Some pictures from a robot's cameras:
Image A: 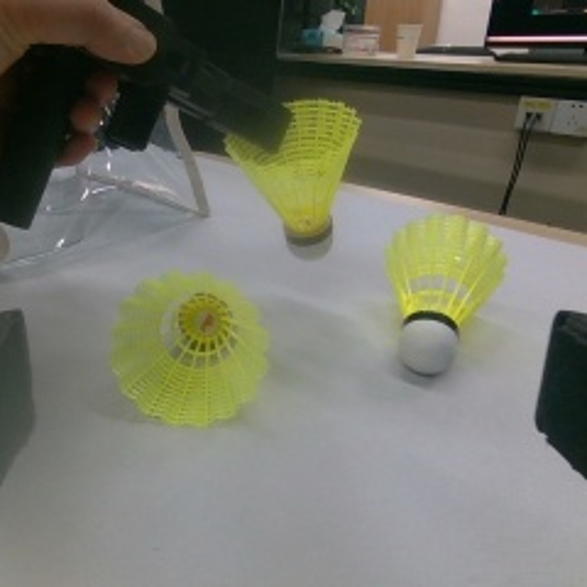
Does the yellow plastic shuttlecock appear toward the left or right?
Left
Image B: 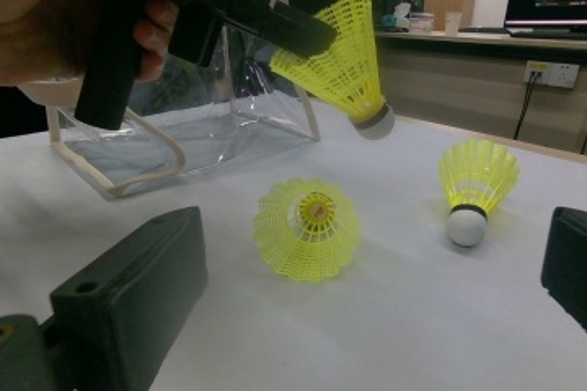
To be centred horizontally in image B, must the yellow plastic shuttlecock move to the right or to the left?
Left
